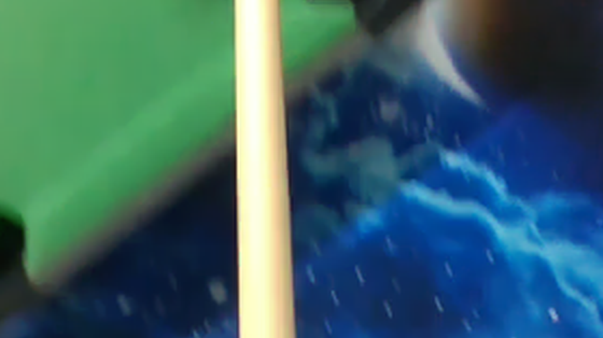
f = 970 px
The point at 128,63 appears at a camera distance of 36.1 cm.
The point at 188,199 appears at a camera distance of 42.6 cm.
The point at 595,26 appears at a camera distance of 42.9 cm.
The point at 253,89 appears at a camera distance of 18.9 cm.
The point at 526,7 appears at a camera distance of 42.6 cm.
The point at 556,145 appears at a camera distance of 43.6 cm.
